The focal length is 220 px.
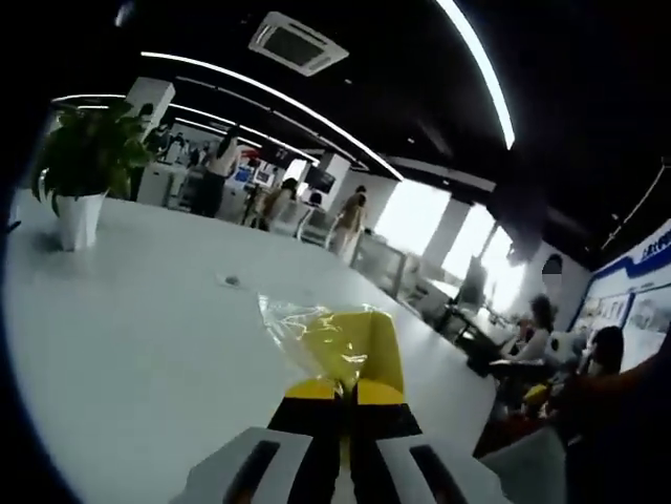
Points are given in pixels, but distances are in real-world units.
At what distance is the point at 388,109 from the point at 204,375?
3484 mm

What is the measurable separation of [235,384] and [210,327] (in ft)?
0.379

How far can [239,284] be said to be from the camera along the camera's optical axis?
1.526 ft

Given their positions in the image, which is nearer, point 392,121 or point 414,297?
point 414,297

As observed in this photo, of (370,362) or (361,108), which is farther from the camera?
(361,108)

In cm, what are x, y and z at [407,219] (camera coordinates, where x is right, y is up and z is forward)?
(129.2, 109.6, 453.2)

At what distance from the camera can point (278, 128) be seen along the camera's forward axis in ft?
15.413

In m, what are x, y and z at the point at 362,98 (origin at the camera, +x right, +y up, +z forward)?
(0.223, 2.487, 2.473)

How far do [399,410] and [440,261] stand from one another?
4.314 metres

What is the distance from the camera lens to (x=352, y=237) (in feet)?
10.565

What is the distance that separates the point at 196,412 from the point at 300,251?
2.596 ft

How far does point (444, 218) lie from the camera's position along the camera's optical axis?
4.051m

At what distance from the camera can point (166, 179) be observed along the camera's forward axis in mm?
1944

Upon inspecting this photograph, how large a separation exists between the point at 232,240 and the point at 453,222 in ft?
13.709

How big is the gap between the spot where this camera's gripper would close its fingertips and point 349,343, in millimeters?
17

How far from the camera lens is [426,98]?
6.379ft

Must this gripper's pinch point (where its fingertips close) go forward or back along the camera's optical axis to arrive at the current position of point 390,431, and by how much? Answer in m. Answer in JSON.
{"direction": "back", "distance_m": 0.062}

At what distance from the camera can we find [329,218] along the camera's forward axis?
2909 mm

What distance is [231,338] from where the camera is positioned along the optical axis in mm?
311

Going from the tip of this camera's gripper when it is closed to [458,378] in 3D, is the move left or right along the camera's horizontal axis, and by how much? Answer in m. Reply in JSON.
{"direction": "right", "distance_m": 0.318}

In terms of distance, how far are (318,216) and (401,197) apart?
102.09 inches

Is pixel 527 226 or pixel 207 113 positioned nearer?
pixel 527 226

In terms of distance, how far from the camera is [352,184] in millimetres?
5500

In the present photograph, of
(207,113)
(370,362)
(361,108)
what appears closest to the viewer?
(370,362)

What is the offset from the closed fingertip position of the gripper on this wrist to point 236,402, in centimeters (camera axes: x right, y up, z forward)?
(-13.4, -11.2, 9.2)

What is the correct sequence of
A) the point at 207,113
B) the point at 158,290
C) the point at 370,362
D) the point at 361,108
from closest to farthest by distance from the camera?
the point at 370,362 → the point at 158,290 → the point at 361,108 → the point at 207,113

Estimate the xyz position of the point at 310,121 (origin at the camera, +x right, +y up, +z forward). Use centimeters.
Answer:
(-76.4, 320.1, 391.3)
